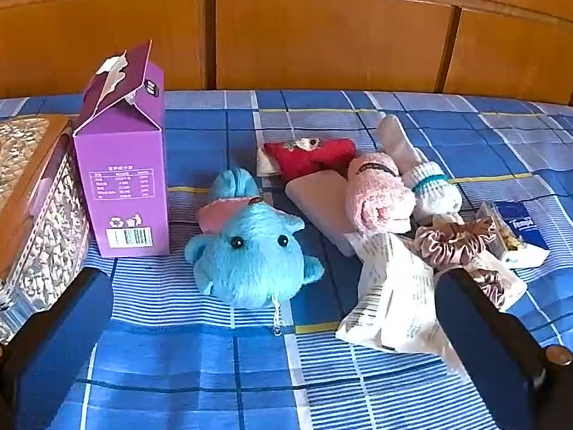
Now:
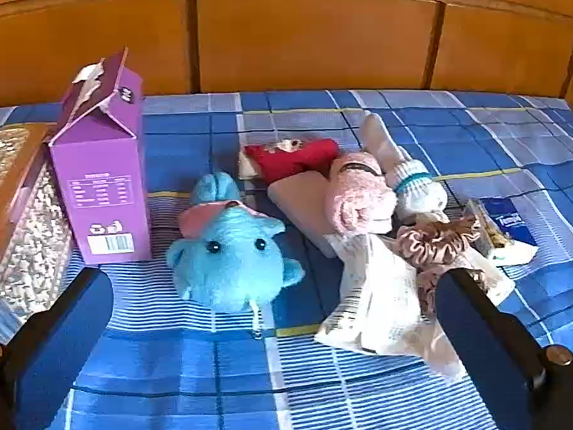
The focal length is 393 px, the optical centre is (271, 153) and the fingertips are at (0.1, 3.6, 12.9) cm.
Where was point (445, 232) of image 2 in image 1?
[461, 233]
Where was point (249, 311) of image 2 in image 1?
[270, 307]
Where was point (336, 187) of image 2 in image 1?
[357, 186]
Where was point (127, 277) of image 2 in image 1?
[146, 272]
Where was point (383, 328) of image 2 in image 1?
[402, 326]
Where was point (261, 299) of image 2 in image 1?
[282, 295]
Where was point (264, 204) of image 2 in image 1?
[282, 202]
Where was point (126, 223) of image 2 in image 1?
[146, 217]
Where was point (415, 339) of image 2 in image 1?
[431, 337]
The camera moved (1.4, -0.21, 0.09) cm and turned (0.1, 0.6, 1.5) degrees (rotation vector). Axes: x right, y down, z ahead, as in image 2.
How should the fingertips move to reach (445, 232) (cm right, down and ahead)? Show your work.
In image 1: (461, 233)
Lens distortion: too large to triangulate
Depth by eye ≈ 28.6 cm
Right of the camera ≈ 13.8 cm
Down from the camera ≈ 6.3 cm
From the fingertips = (right, down, depth) - fingertips = (13.8, 6.3, 28.6) - (0.1, 3.6, 12.9) = (13.7, 2.7, 15.7) cm
Between the fingers? no
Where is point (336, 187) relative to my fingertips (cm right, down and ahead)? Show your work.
In image 1: (357, 186)
Lens distortion: small
Without the rotation = (357, 186) rotated by (-0.1, -0.6, -1.5) degrees = (354, 184)
Disparity in x = 354 - 336 = 18 px
Pixels from centre = 354 - 271 = 83 px
Depth = (focal length * move right - pixels from centre * move ahead) / disparity = (393 * 1.4 - 83 * 0.09) / 18 = (550.2 - 7.47) / 18 = 542.73 / 18 = 30.2 cm
Right of the camera = (x - centre x) * depth / focal length = (336 - 271) * 30.2 / 393 = 5.0 cm
Down from the camera = (y - centre y) * depth / focal length = (187 - 153) * 30.2 / 393 = 2.6 cm
From the fingertips = (right, down, depth) - fingertips = (5.0, 2.6, 30.2) - (0.1, 3.6, 12.9) = (4.9, -1.0, 17.3) cm
Between the fingers? no
